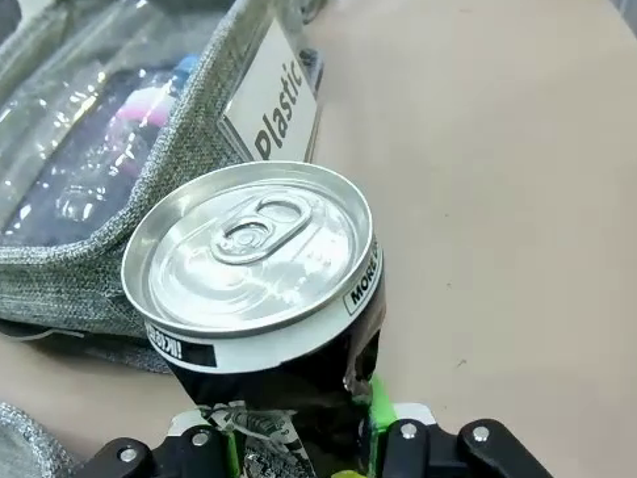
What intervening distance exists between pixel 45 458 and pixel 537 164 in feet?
0.979

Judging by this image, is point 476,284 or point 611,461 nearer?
point 611,461

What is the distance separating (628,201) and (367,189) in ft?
0.550

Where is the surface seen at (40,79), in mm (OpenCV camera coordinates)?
(-186, -110, 271)

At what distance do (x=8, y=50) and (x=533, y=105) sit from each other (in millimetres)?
403

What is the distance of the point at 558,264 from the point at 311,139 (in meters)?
0.174

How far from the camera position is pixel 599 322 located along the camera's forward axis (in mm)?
211

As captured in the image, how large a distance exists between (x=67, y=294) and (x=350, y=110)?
9.14 inches

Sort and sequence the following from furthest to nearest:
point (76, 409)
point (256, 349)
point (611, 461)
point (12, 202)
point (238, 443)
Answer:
1. point (12, 202)
2. point (76, 409)
3. point (611, 461)
4. point (238, 443)
5. point (256, 349)

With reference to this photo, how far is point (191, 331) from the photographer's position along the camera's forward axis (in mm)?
95

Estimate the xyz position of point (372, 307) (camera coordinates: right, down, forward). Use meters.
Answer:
(0.012, 0.016, 0.107)

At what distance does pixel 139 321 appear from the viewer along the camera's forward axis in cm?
18.2

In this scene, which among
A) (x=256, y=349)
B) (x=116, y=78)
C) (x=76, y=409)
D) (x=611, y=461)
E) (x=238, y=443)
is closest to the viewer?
(x=256, y=349)

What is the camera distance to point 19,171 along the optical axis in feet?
0.791

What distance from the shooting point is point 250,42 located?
23.8 cm

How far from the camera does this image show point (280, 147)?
10.33 inches

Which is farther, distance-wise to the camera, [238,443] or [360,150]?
[360,150]

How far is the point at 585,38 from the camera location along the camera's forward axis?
14.68 inches

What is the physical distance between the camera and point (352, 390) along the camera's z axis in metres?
0.116

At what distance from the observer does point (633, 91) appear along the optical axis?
32.1cm

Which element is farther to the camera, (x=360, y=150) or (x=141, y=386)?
(x=360, y=150)

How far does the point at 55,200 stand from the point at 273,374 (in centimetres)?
19.4

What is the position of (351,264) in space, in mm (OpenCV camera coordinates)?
(7, 5, 102)
